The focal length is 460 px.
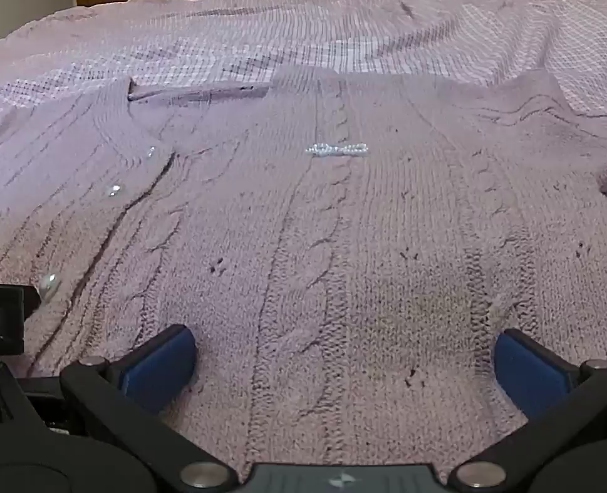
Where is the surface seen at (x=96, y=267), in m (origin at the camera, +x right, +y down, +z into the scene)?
(-0.095, 0.010, 0.198)

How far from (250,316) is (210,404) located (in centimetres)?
3.8

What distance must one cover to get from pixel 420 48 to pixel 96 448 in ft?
1.605

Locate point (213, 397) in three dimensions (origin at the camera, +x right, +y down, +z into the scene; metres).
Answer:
(-0.029, 0.048, 0.141)

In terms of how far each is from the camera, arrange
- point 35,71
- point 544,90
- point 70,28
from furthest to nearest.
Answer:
point 70,28 > point 35,71 > point 544,90

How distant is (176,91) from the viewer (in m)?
0.377

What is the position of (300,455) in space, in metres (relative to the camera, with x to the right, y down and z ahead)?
(-0.002, 0.058, 0.121)

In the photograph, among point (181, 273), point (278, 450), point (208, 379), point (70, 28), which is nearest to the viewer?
point (278, 450)

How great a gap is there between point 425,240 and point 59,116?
1.136ft

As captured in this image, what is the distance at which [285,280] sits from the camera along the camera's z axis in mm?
177

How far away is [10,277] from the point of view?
199 mm

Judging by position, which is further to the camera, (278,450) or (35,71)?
(35,71)

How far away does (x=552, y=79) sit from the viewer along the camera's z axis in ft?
1.122

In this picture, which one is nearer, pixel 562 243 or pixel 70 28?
pixel 562 243

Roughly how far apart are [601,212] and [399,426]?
133 millimetres

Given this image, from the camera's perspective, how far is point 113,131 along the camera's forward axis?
0.330 meters

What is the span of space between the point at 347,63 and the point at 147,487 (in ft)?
1.438

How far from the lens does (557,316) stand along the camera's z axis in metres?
0.142

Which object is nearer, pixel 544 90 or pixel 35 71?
pixel 544 90

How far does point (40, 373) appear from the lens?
15.4cm

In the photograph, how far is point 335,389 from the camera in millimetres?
137

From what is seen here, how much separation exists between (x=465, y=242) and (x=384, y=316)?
4.9 centimetres

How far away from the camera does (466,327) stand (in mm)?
146
